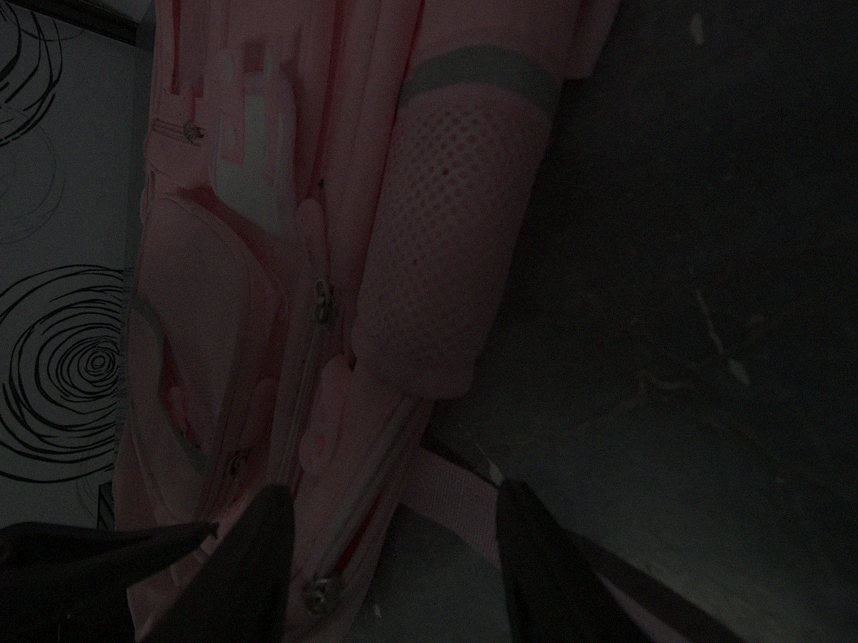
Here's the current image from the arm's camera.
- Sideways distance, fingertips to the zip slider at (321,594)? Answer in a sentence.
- Compared with the fingertips, the zip slider at (321,594) sits off to the side by 2.1 cm left.
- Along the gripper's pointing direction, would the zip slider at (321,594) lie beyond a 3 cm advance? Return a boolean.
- false
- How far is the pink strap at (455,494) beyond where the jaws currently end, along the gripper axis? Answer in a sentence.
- The gripper's remaining advance to be level with the pink strap at (455,494) is 5.1 cm.
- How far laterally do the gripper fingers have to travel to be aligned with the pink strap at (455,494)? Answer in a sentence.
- Laterally, the pink strap at (455,494) lies away from the gripper tips by 2.7 cm right.
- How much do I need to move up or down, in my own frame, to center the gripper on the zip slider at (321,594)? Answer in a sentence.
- The gripper's vertical error to the zip slider at (321,594), expressed in its own frame, is 6.4 cm down.
